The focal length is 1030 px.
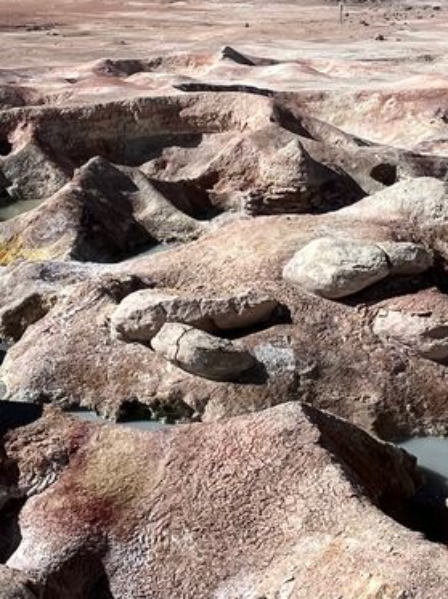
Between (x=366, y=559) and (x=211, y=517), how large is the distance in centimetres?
116

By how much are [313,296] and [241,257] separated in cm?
107

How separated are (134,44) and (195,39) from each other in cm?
266

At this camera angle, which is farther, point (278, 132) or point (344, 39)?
point (344, 39)

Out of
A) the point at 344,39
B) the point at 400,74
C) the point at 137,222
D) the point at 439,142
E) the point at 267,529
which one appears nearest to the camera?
the point at 267,529

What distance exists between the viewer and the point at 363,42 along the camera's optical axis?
37.2 meters

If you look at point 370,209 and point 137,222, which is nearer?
point 370,209

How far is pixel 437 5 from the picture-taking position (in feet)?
185

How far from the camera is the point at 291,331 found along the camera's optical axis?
8.91m

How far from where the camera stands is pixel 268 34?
39.8 meters

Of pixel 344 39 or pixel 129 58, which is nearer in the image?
pixel 129 58

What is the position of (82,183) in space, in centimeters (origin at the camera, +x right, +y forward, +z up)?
(-196, 1413, 161)

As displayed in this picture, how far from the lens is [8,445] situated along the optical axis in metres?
7.37

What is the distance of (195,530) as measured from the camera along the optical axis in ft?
21.1

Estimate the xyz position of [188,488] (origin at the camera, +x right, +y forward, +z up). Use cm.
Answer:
(-23, 671, -122)

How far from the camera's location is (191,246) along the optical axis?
35.1ft

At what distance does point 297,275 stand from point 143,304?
1510 mm

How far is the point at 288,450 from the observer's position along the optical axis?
6.69 meters

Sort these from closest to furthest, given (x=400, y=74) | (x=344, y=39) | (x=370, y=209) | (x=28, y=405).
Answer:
1. (x=28, y=405)
2. (x=370, y=209)
3. (x=400, y=74)
4. (x=344, y=39)

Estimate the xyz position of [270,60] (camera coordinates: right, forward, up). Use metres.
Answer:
(1.38, 30.65, 7.13)

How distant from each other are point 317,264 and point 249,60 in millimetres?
19808

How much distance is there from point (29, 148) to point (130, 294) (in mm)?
8722

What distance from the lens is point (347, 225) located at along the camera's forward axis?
34.0 feet
